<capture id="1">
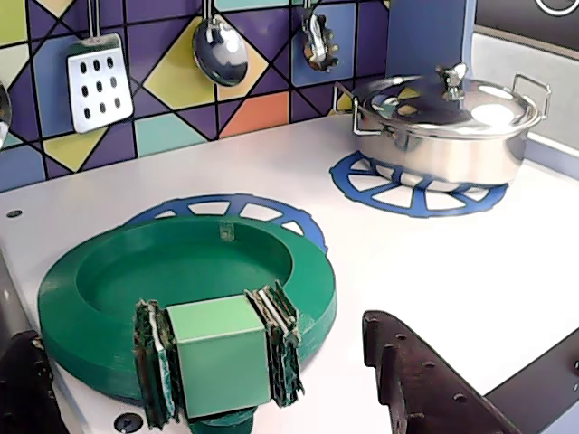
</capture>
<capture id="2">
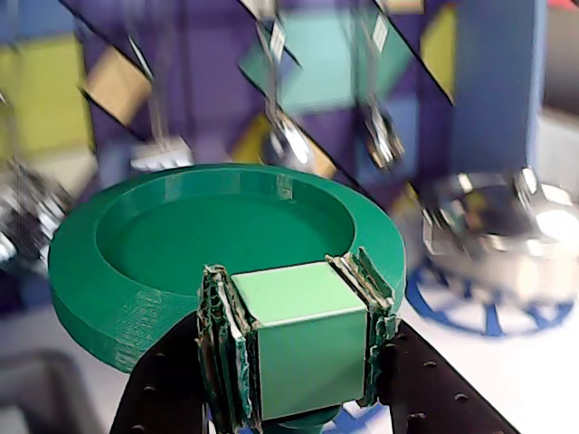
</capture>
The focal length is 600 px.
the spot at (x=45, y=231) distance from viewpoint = 33.7 cm
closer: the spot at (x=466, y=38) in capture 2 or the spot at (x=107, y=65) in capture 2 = the spot at (x=107, y=65) in capture 2
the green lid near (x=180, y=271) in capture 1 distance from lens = 28.0 cm
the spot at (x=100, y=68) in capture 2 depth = 34.3 cm
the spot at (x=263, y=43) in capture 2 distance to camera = 38.8 cm
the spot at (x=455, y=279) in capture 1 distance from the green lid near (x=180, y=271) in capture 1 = 13.1 cm
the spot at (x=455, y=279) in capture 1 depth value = 28.3 cm
